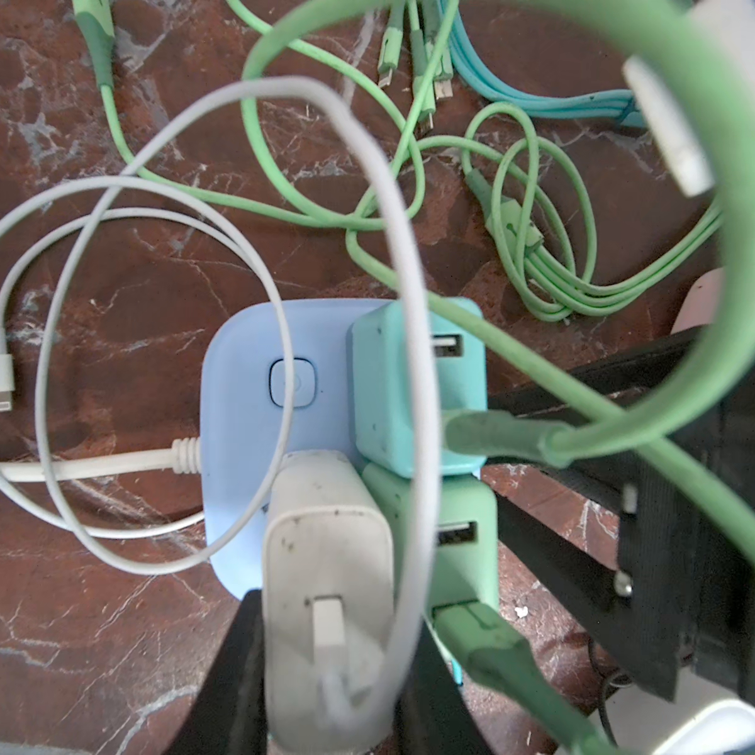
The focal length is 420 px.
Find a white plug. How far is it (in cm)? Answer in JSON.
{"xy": [328, 541], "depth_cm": 7.5}
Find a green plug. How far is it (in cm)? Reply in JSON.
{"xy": [97, 29], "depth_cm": 15.0}
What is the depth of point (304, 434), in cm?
13.7
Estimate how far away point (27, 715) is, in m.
0.157
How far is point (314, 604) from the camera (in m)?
0.072
